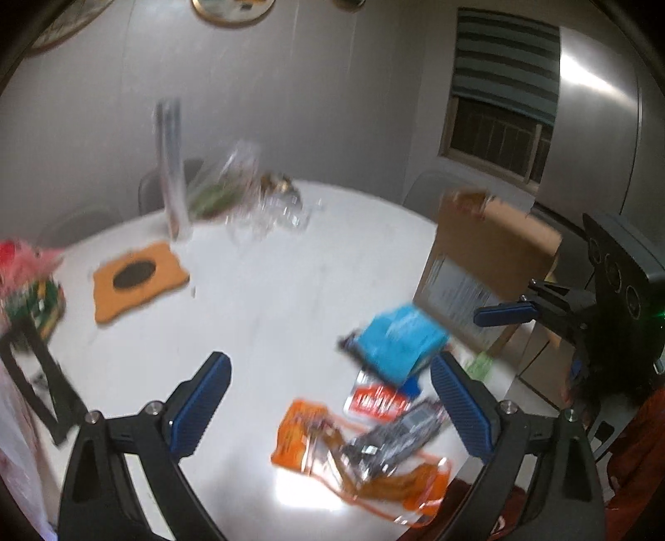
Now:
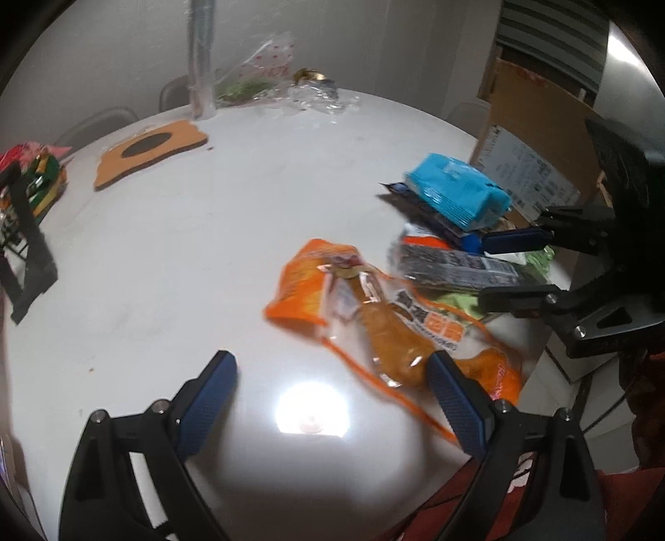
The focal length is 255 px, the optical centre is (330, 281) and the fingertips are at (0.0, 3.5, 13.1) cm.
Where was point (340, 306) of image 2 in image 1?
[318, 453]
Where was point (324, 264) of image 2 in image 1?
[305, 433]
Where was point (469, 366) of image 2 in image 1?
[405, 479]
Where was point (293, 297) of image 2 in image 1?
[288, 454]
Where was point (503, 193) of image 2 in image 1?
[438, 338]
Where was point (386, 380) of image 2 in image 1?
[351, 496]
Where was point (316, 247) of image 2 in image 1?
[296, 412]
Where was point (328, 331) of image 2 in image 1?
[312, 468]
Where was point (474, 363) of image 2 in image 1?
[410, 476]
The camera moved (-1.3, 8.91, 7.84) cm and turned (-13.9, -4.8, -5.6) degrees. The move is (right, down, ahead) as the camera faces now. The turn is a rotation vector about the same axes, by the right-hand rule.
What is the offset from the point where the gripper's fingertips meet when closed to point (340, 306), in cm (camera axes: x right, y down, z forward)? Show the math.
In image 1: (318, 453)
Lens distortion: too large to triangulate
Depth by eye ≈ 14.3 cm
Right of the camera = (x − centre x) × depth ÷ focal length = (340 − 330) × 14.3 ÷ 255 = 0.6 cm
Down from the camera = (y − centre y) × depth ÷ focal length = (306 − 281) × 14.3 ÷ 255 = 1.4 cm
From the fingertips = (right, down, depth) − fingertips = (0.6, 1.4, 14.3) − (0.0, 3.5, 13.1) = (0.6, -2.1, 1.2) cm
Is that point where the fingertips would close? no
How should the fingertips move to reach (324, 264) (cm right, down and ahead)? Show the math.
In image 1: (305, 433)
Lens distortion: too large to triangulate
Depth by eye ≈ 15.0 cm
Right of the camera = (x − centre x) × depth ÷ focal length = (324 − 330) × 15.0 ÷ 255 = -0.4 cm
Down from the camera = (y − centre y) × depth ÷ focal length = (264 − 281) × 15.0 ÷ 255 = -1.0 cm
From the fingertips = (right, down, depth) − fingertips = (-0.4, -1.0, 15.0) − (0.0, 3.5, 13.1) = (-0.4, -4.5, 1.9) cm
Is that point where the fingertips would close? no
